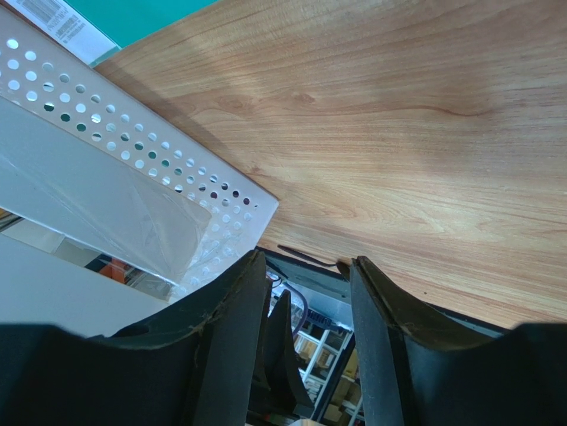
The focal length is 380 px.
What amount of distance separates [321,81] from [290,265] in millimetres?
429

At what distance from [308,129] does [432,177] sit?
5.5 cm

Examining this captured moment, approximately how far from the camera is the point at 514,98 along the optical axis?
3.67 inches

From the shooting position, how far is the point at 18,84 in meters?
0.203

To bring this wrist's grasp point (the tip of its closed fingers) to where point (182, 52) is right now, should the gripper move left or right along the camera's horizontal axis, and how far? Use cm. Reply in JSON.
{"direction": "left", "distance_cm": 5.0}

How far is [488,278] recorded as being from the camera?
21.4 cm

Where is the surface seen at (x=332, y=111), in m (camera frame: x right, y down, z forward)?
(0.019, -0.038, 0.142)

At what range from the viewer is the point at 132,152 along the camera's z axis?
0.744ft

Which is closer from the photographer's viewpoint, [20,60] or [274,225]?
[20,60]

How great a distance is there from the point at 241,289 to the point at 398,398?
0.053 meters

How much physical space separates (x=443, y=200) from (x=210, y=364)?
124 mm

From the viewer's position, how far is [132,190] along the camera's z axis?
203 millimetres

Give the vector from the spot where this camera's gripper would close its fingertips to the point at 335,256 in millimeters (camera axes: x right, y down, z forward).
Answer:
(41, 25, 211)

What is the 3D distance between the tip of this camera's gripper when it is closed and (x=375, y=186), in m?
0.055

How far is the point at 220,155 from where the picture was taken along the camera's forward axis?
0.259 m

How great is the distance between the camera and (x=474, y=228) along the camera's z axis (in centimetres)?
16.8

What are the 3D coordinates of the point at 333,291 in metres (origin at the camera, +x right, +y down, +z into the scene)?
(0.071, 0.109, 0.530)

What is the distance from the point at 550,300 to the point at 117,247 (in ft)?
0.758

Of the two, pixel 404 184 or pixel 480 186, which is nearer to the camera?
pixel 480 186

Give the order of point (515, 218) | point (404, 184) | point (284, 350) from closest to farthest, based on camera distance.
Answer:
point (515, 218) < point (404, 184) < point (284, 350)

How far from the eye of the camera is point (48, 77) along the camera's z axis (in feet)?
0.689

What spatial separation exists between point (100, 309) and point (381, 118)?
0.159 metres

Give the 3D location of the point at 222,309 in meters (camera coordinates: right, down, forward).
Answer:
(-0.014, 0.022, 0.088)

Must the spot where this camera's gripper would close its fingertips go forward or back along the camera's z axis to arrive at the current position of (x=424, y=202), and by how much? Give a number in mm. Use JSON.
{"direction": "forward", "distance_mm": 19}

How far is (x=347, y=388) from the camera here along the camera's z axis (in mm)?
4432

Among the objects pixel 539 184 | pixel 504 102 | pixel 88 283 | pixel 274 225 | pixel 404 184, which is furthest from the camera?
pixel 274 225
